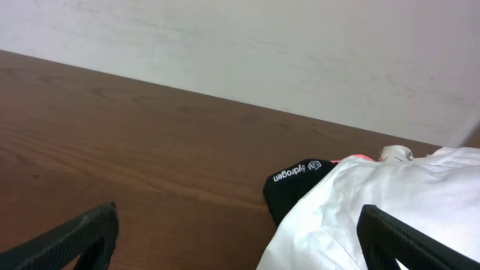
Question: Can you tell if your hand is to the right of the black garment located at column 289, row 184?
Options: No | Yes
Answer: No

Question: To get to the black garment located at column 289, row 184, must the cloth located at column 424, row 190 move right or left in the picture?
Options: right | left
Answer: left

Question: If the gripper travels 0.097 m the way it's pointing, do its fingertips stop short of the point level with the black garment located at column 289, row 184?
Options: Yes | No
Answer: Yes

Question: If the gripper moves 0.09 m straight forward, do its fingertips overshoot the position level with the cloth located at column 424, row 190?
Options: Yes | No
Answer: No

